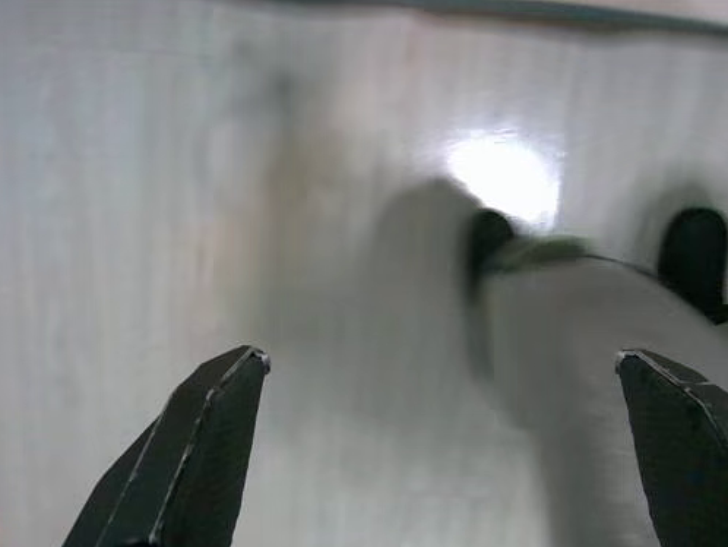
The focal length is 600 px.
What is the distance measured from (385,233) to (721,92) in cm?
38.4

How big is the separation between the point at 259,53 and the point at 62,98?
8.46 inches

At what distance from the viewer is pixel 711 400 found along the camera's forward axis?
8.2cm

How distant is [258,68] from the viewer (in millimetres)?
595

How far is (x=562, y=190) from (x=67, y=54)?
0.523 m

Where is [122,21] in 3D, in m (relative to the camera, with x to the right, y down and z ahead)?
(-0.238, -0.248, 0.609)

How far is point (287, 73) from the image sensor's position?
59.2cm

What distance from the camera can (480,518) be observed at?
27.70 inches

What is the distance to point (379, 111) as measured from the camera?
0.590 metres

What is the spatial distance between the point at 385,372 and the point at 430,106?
29.4cm

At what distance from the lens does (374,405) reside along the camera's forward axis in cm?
68.3

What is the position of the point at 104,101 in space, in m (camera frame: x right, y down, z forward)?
(-0.263, -0.174, 0.627)

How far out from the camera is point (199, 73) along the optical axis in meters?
0.606

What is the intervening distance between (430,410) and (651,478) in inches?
23.64

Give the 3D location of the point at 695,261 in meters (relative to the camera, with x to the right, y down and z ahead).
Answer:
(0.352, -0.013, 0.611)

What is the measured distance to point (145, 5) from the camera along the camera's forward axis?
0.603 metres

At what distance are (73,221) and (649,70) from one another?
624 mm

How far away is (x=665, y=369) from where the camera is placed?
3.70 inches
